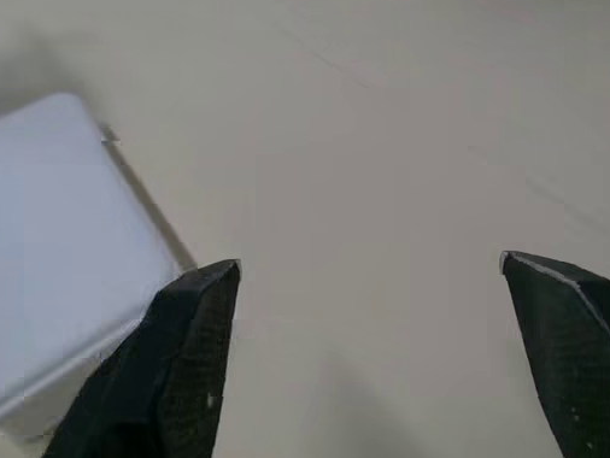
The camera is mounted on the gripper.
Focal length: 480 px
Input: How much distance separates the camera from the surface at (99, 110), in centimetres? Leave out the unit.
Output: 33.8
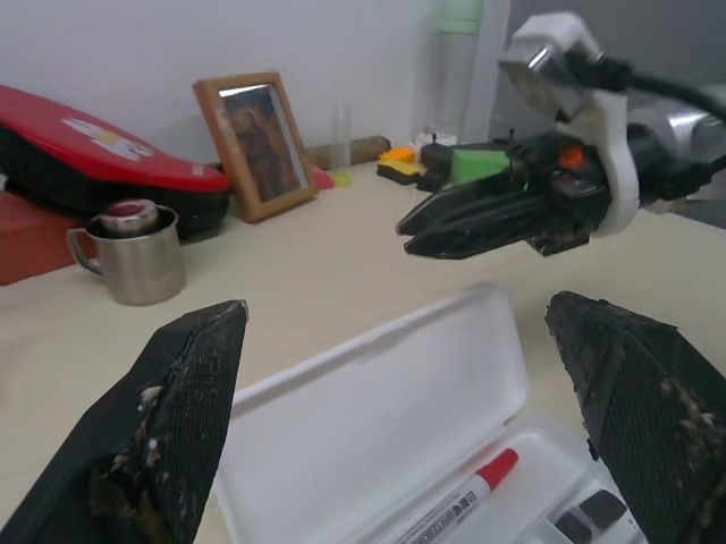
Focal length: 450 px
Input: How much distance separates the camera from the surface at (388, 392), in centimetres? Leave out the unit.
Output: 24.6
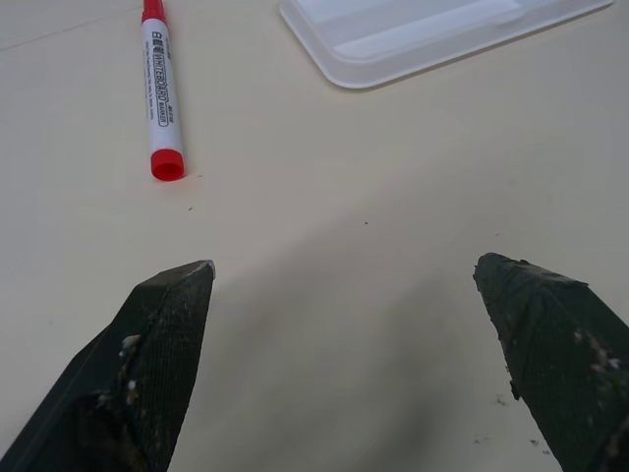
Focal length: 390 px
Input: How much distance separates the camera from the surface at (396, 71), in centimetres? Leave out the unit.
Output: 20.6
